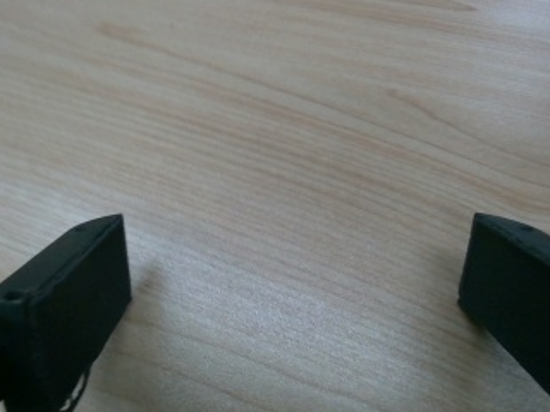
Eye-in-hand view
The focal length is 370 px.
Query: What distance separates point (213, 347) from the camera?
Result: 0.093 m
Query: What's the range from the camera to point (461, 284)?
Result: 0.097 m
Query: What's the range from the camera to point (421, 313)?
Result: 0.098 m
